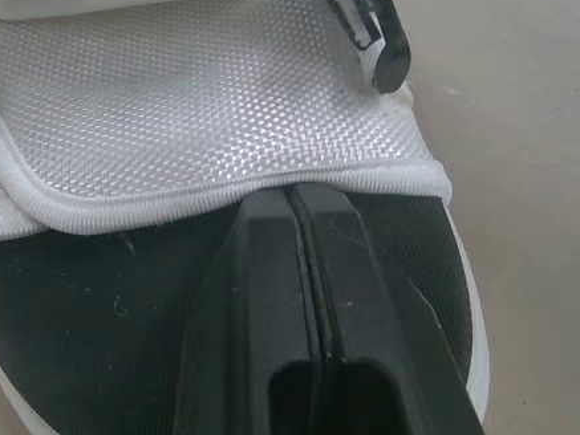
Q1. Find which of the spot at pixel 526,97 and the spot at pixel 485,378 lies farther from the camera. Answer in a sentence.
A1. Comparing the spot at pixel 485,378 and the spot at pixel 526,97, the more distant object is the spot at pixel 526,97.

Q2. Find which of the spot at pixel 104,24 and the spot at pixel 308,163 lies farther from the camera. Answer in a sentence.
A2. Comparing the spot at pixel 308,163 and the spot at pixel 104,24, the more distant object is the spot at pixel 104,24.

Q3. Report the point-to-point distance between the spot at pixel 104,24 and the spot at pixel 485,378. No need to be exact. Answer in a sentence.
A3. From the spot at pixel 104,24 to the spot at pixel 485,378 it is 110 millimetres.

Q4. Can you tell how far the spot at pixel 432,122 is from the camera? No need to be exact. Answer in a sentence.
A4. The camera is separated from the spot at pixel 432,122 by 114 millimetres.

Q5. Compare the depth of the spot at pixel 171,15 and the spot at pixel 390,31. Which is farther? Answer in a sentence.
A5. When the spot at pixel 171,15 and the spot at pixel 390,31 are compared by camera distance, the farther is the spot at pixel 171,15.

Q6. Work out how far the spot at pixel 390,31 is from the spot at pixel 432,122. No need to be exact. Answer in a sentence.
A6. The spot at pixel 390,31 and the spot at pixel 432,122 sit about 25 millimetres from each other.

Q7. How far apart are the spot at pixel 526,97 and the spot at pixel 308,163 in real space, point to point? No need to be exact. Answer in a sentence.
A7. The distance separating the spot at pixel 526,97 and the spot at pixel 308,163 is roughly 65 millimetres.

